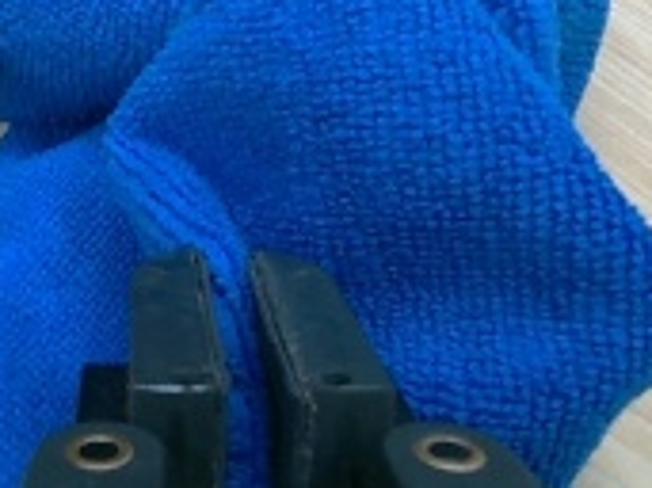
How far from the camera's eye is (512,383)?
10.2 centimetres

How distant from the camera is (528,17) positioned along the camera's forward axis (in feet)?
0.42

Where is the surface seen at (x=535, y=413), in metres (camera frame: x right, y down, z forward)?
(0.023, 0.020, 0.101)

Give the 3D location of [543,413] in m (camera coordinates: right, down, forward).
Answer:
(0.024, 0.020, 0.102)

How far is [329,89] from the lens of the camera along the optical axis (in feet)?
0.35

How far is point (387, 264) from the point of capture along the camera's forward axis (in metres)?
0.11

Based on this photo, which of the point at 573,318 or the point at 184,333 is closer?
the point at 184,333

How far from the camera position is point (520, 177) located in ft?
0.34

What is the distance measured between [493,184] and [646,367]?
1.09 inches

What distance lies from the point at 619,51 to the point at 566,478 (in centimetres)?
14.8

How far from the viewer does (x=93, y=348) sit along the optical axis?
0.348 feet

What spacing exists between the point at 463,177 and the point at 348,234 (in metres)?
0.02

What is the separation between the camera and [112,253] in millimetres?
118

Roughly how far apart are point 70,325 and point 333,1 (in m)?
0.06

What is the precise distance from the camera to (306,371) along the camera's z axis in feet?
0.26

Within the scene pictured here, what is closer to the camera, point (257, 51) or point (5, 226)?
point (257, 51)

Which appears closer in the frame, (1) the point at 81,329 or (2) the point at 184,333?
(2) the point at 184,333
